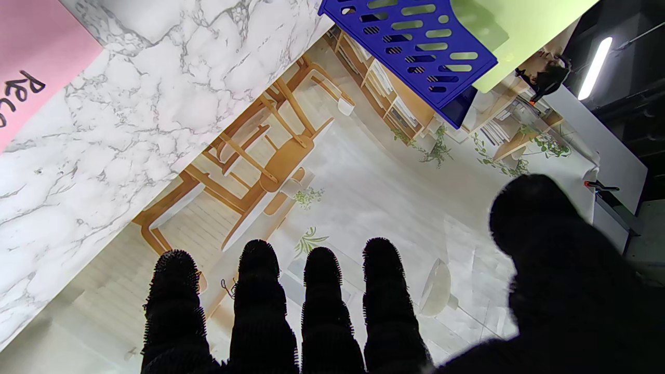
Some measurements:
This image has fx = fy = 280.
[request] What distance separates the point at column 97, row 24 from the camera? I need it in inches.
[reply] 6.7
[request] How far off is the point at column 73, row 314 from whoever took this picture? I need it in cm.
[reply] 41.7
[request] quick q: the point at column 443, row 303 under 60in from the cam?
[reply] yes
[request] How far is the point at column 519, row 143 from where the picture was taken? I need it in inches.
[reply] 38.7
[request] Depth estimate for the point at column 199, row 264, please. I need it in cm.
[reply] 53.1
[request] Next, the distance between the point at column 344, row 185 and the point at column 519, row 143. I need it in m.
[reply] 0.701
